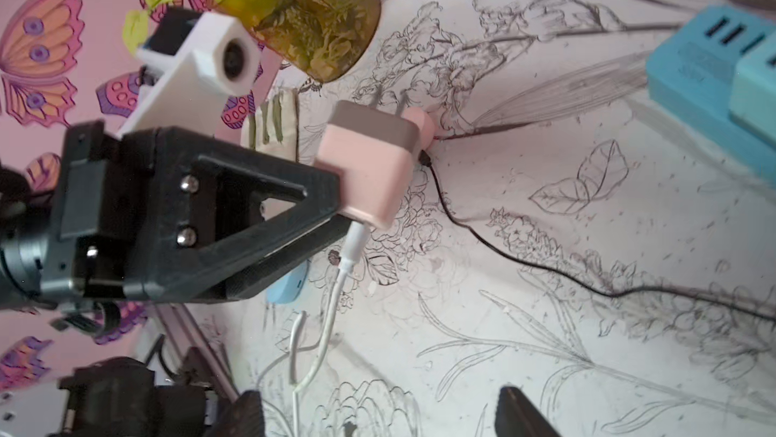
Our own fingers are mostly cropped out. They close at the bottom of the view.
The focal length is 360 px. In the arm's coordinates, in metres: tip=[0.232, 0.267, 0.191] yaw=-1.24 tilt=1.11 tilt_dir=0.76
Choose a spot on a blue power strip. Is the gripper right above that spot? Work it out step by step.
Blue power strip: pixel (715, 113)
Spot straight below the gripper: (571, 413)
Gap right in the picture: about 0.110 m
Gap up in the picture: about 0.133 m
Picture right, in the arm's axes = (cos(yaw), sin(yaw)) = (cos(-1.24), sin(-1.24)) = (0.325, -0.946)
Picture up, in the arm's axes = (-sin(yaw), cos(yaw)) = (0.946, 0.325)
Move = gap right * picture right + gap up * picture up = 0.110 * (0.325, -0.946) + 0.133 * (0.946, 0.325) = (0.162, -0.061) m
New position = tip + move = (0.232, 0.267) + (0.162, -0.061) = (0.394, 0.206) m
Length of the move = sqrt(0.162^2 + (-0.061)^2) = 0.173 m
Lined up (within 0.02 m)? 0.173 >= 0.02, so no
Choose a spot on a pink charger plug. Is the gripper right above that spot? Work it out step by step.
Pink charger plug: pixel (369, 167)
Spot straight below the gripper: (571, 413)
Gap right in the picture: about -0.017 m
Gap up in the picture: about 0.085 m
Picture right, in the arm's axes = (cos(yaw), sin(yaw)) = (cos(-1.24), sin(-1.24)) = (0.325, -0.946)
Picture up, in the arm's axes = (-sin(yaw), cos(yaw)) = (0.946, 0.325)
Move = gap right * picture right + gap up * picture up = -0.017 * (0.325, -0.946) + 0.085 * (0.946, 0.325) = (0.075, 0.044) m
New position = tip + move = (0.232, 0.267) + (0.075, 0.044) = (0.307, 0.311) m
Length of the move = sqrt(0.075^2 + 0.044^2) = 0.087 m
Lined up (within 0.02 m)? 0.087 >= 0.02, so no
